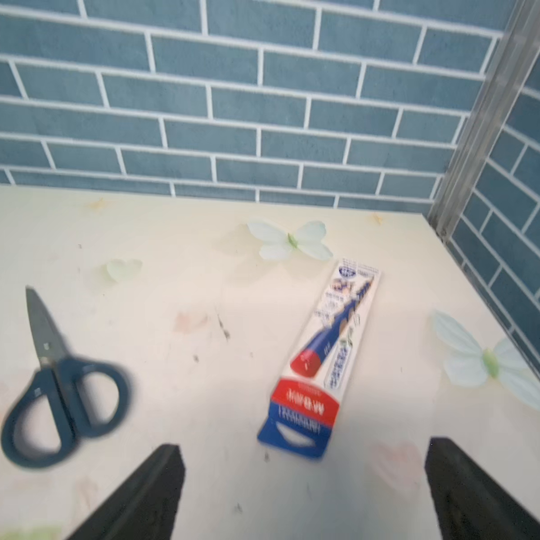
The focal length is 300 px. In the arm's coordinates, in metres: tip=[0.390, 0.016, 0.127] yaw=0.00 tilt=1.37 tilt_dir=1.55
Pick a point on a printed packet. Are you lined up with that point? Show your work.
Printed packet: pixel (327, 365)
Where the gripper would land if lowered straight down: below the image
Error right in the image ≈ 0.033 m
Error up in the image ≈ 0.096 m
Image right, in the arm's axes = (cos(yaw), sin(yaw)) = (cos(0.00), sin(0.00)) = (1.000, 0.000)
Image up, in the arm's axes = (-sin(yaw), cos(yaw)) = (0.000, 1.000)
Move = error right × image right + error up × image up = 0.033 × (1.000, 0.000) + 0.096 × (0.000, 1.000) = (0.033, 0.096) m
New position = tip + move = (0.390, 0.016) + (0.033, 0.096) = (0.423, 0.112) m
Length of the move = √(0.033² + 0.096²) = 0.102 m
Lined up (within 0.02 m)? 0.102 ≥ 0.02, so no
